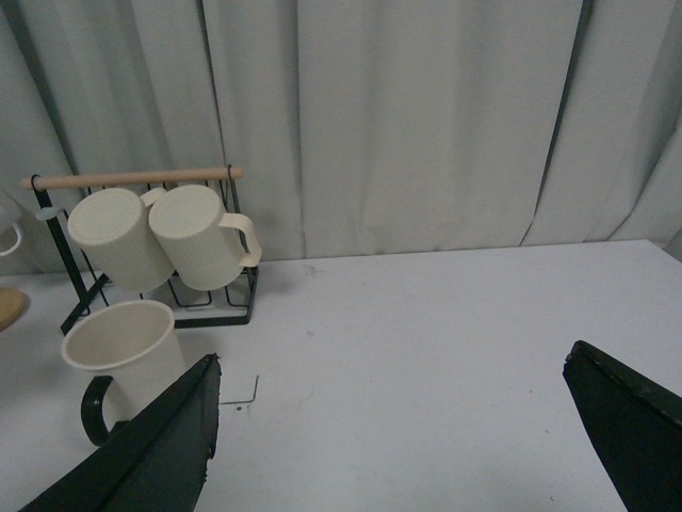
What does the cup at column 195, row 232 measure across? 85 mm.
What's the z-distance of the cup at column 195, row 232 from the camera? 414 mm.
